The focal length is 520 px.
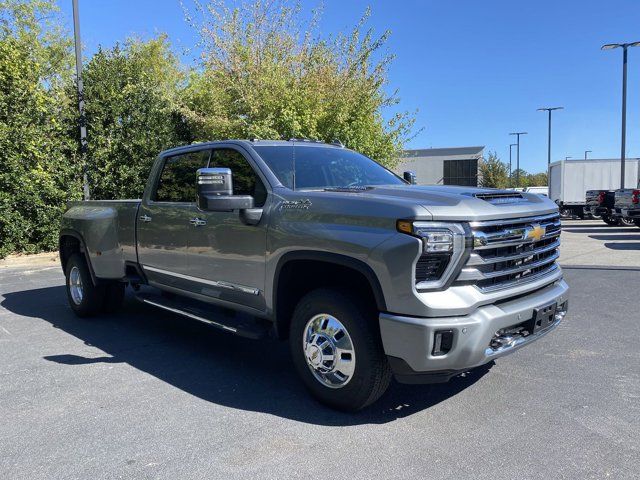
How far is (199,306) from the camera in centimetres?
512

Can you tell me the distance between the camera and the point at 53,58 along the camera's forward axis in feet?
84.3

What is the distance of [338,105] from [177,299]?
963 cm

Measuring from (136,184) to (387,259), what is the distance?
40.5ft

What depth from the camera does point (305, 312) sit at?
12.2 ft

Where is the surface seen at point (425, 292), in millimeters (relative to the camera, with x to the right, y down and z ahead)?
(630, 314, 3100)

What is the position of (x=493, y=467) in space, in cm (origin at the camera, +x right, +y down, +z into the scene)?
(97, 127, 291)

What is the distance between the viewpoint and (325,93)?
46.8 feet

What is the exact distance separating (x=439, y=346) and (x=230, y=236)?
204cm

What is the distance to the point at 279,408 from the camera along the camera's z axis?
377 centimetres

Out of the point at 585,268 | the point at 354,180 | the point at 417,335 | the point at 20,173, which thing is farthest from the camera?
the point at 20,173

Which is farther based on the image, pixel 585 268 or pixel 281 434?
pixel 585 268

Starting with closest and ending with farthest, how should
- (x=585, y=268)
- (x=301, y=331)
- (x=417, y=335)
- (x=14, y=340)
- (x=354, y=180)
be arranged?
(x=417, y=335)
(x=301, y=331)
(x=354, y=180)
(x=14, y=340)
(x=585, y=268)

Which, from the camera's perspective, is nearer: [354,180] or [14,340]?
[354,180]

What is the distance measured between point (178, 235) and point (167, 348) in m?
1.21

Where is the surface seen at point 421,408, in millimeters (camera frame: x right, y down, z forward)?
(733, 1217, 3746)

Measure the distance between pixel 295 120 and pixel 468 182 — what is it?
43.1 m

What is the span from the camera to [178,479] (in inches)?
112

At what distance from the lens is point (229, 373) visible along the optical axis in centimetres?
454

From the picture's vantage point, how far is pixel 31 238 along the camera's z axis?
12.6 metres

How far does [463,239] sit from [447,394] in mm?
1475

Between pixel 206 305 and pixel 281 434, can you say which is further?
pixel 206 305

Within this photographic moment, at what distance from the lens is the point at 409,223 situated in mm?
3102
